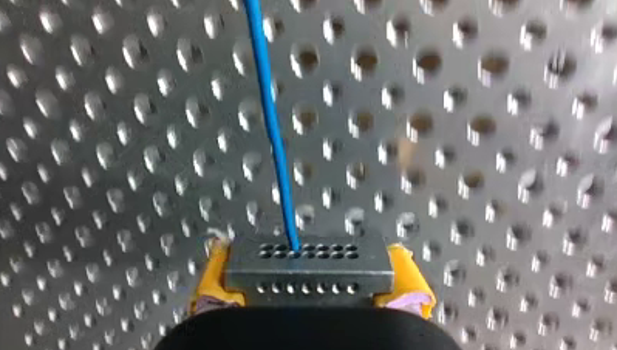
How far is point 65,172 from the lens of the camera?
194 mm

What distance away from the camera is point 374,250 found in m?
0.12

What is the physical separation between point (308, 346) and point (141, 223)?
0.468ft

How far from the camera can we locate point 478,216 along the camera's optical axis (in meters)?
0.17

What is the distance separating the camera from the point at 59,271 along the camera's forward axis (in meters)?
0.22

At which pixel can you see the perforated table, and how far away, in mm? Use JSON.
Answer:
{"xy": [514, 144], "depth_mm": 160}

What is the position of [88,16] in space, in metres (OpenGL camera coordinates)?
(-0.076, 0.055, -0.162)

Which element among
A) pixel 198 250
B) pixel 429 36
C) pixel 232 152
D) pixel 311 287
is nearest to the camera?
pixel 311 287

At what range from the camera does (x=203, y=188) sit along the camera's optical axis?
18.7cm

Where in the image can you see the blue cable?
(272, 121)

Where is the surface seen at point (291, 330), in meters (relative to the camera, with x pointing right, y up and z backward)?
(-0.003, -0.027, -0.080)

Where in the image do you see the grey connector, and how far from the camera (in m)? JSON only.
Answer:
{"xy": [306, 260], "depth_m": 0.116}

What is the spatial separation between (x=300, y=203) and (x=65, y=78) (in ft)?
0.33

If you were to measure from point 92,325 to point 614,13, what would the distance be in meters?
0.25

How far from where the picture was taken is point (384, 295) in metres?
0.12

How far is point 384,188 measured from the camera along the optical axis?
0.573 feet

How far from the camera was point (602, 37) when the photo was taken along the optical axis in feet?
0.46

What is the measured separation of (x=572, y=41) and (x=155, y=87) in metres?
0.14

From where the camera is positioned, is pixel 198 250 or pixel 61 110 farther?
pixel 198 250

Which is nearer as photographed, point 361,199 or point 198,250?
point 361,199
